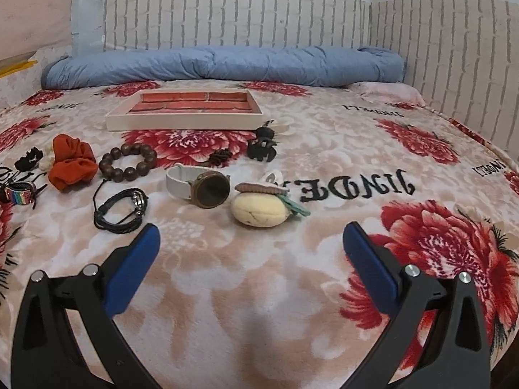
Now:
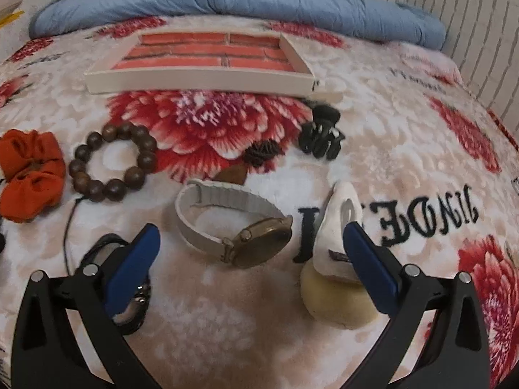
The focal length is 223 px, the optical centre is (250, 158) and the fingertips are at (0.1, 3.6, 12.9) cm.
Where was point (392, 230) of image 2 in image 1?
[311, 193]
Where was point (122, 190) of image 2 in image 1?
[135, 174]
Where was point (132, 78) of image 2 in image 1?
[139, 121]
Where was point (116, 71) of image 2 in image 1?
[128, 115]
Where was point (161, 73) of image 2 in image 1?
[159, 116]
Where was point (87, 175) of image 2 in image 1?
[112, 166]
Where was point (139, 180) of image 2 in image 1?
[145, 169]
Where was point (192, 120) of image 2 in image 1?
[179, 145]
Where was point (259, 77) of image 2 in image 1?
[225, 117]
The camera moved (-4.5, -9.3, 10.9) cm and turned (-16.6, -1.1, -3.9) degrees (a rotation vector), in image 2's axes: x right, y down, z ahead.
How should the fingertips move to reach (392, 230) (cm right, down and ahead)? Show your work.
Same point in image 1: (311, 193)
Lens distortion: too large to triangulate
Depth ≈ 16.0 cm
Right of the camera ≈ 12.6 cm
Down from the camera ≈ 6.4 cm
From the fingertips = (right, down, depth) − fingertips = (12.6, 6.4, 16.0) − (0.1, 3.6, 12.9) = (12.5, 2.8, 3.1) cm
Between the fingers? no
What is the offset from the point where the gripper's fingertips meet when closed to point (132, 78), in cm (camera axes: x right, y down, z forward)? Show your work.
Same point in image 1: (139, 121)
Lens distortion: too large to triangulate
Depth ≈ 25.1 cm
Right of the camera ≈ -15.6 cm
Down from the camera ≈ -10.5 cm
From the fingertips = (right, down, depth) − fingertips = (-15.6, -10.5, 25.1) − (0.1, 3.6, 12.9) = (-15.7, -14.1, 12.2) cm
Between the fingers? no
